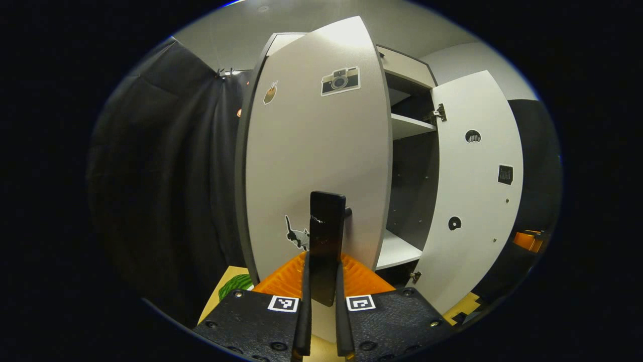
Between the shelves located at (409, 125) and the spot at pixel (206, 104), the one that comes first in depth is the shelves located at (409, 125).
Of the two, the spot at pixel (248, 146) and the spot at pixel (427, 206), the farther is the spot at pixel (427, 206).
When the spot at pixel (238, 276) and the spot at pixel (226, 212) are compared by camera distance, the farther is the spot at pixel (226, 212).
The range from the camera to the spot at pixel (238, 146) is 0.25 m.
